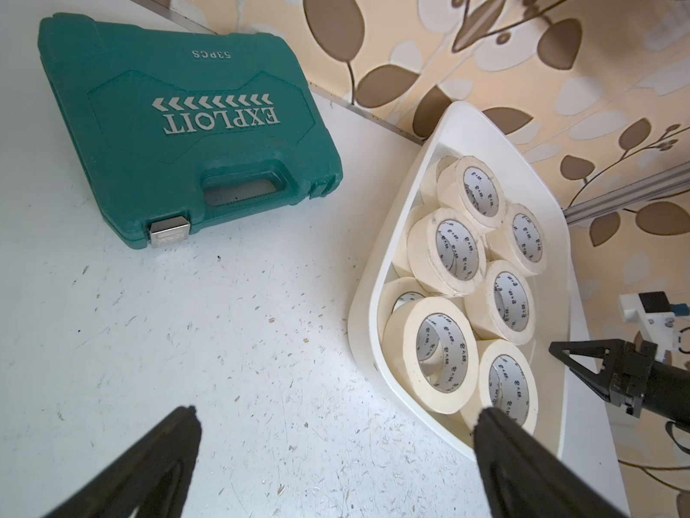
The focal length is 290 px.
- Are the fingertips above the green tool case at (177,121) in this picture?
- No.
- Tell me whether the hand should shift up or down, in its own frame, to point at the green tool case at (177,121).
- Up.
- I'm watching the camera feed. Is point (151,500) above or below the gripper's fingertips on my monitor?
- Below.
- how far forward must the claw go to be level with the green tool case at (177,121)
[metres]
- About 0.229 metres.
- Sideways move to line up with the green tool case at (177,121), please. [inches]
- Left: 5.9 inches.
